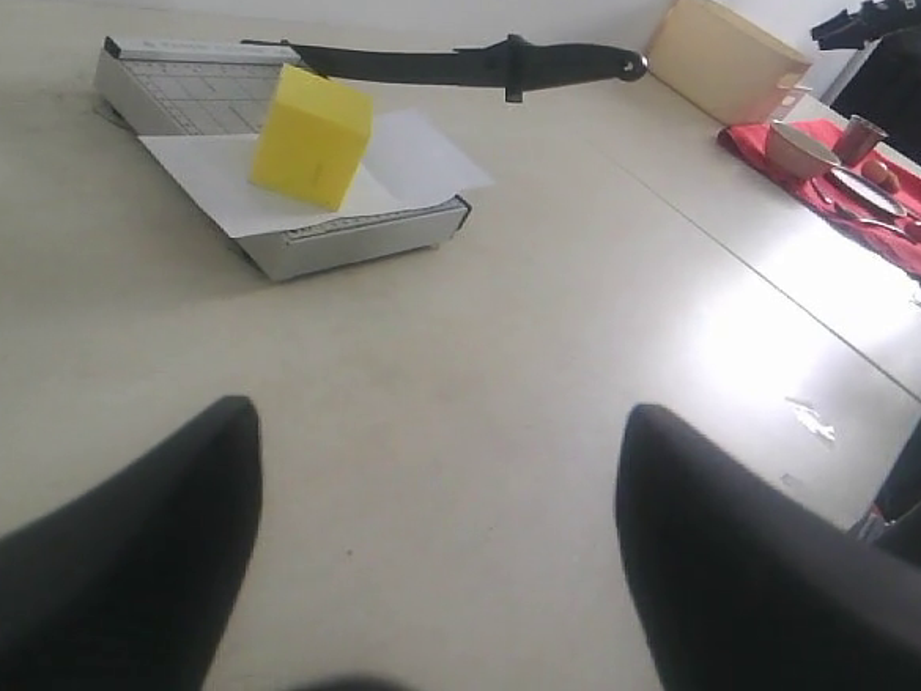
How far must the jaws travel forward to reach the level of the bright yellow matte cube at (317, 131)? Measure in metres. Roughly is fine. 0.36 metres in the pointing direction.
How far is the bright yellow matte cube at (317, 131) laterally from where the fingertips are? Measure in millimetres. Roughly 71 millimetres to the left.
